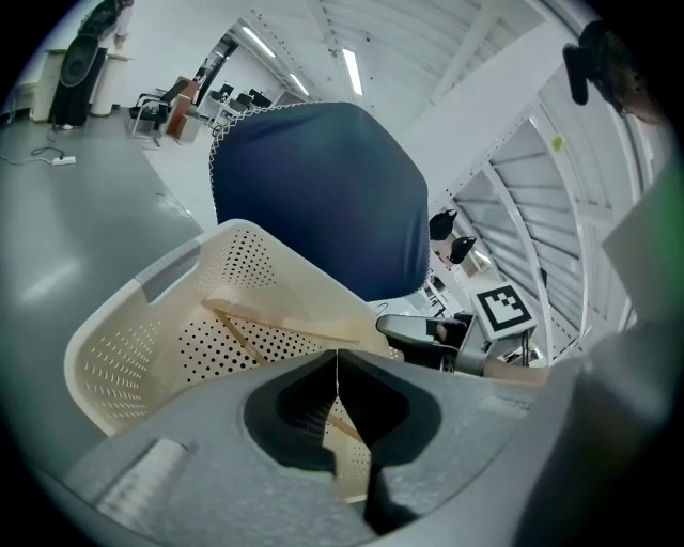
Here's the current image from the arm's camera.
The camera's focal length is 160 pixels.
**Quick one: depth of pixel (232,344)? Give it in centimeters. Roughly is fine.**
approximately 21cm

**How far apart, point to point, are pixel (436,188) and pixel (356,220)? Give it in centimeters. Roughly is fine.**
approximately 41cm

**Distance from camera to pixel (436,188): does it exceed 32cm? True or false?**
true

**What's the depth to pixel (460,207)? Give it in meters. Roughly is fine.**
approximately 0.97m

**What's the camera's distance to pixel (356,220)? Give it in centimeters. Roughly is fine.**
approximately 29cm

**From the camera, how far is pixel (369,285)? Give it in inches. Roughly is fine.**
approximately 14in

